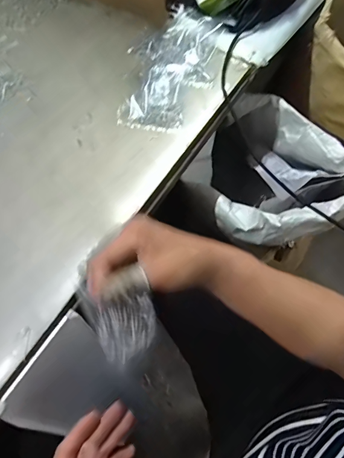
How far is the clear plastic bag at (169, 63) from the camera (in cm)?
56.5
